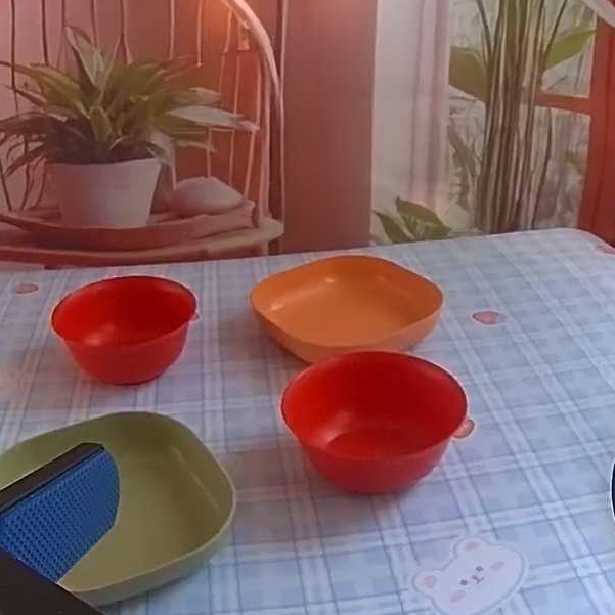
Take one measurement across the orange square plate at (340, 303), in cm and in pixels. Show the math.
Physical span ~ 16.5 cm
Edges: (258, 317), (442, 294)
Apparent span = sqrt((442 - 258)**2 + (317 - 294)**2) = 185 px
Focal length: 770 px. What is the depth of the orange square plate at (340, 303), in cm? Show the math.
Distance from the camera = focal length * physical span / apparent span = 770 * 16.5 / 185 = 68.7 cm
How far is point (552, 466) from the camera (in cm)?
51.0
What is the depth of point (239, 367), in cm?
62.3
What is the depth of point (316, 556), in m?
0.432
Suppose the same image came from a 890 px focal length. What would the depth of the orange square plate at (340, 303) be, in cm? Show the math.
Distance from the camera = focal length * physical span / apparent span = 890 * 16.5 / 185 = 79.4 cm
